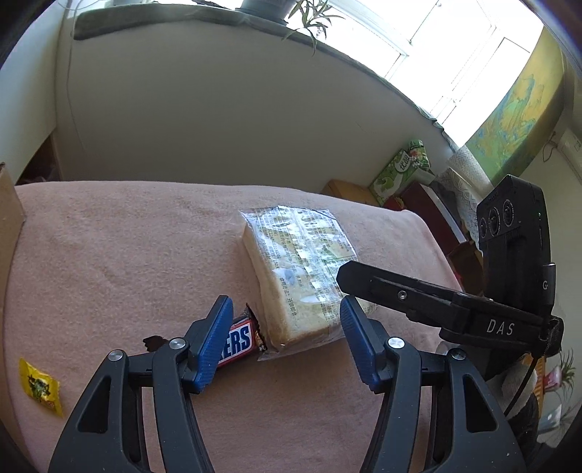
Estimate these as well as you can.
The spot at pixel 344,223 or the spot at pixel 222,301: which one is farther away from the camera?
the spot at pixel 344,223
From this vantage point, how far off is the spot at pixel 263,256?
15.0 centimeters
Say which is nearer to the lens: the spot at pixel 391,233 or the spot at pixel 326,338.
the spot at pixel 326,338
